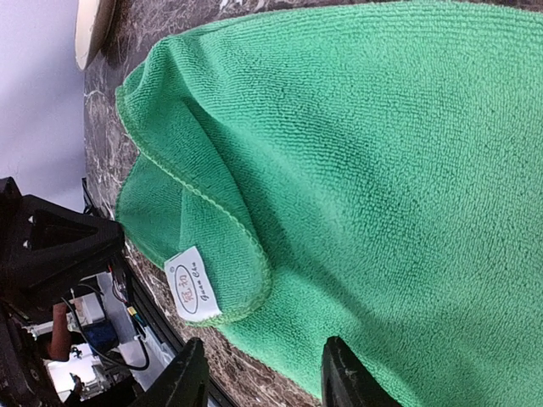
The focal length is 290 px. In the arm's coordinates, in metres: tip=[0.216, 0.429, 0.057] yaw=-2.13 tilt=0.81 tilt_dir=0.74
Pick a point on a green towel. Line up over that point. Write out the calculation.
Green towel: pixel (344, 156)
Spot straight below the gripper: (310, 320)
Error right in the image ≈ 0.011 m
Error up in the image ≈ 0.066 m
Image right, in the arm's axes = (cos(yaw), sin(yaw)) = (cos(-2.13), sin(-2.13)) = (-0.531, -0.848)
Image up, in the arm's axes = (-sin(yaw), cos(yaw)) = (0.848, -0.531)
Move = error right * image right + error up * image up = 0.011 * (-0.531, -0.848) + 0.066 * (0.848, -0.531) = (0.050, -0.044) m
New position = tip + move = (0.216, 0.429) + (0.050, -0.044) = (0.266, 0.385) m
Distance to move = sqrt(0.050^2 + (-0.044)^2) = 0.067 m
Lined up to begin with (within 0.02 m)? 0.067 >= 0.02, so no
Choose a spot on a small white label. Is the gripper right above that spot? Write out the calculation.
Small white label: pixel (191, 288)
Spot straight below the gripper: (310, 320)
Error right in the image ≈ -0.053 m
Error up in the image ≈ 0.002 m
Image right, in the arm's axes = (cos(yaw), sin(yaw)) = (cos(-2.13), sin(-2.13)) = (-0.531, -0.848)
Image up, in the arm's axes = (-sin(yaw), cos(yaw)) = (0.848, -0.531)
Move = error right * image right + error up * image up = -0.053 * (-0.531, -0.848) + 0.002 * (0.848, -0.531) = (0.030, 0.044) m
New position = tip + move = (0.216, 0.429) + (0.030, 0.044) = (0.246, 0.473) m
Distance to move = sqrt(0.030^2 + 0.044^2) = 0.053 m
Lined up (within 0.02 m)? 0.053 >= 0.02, so no
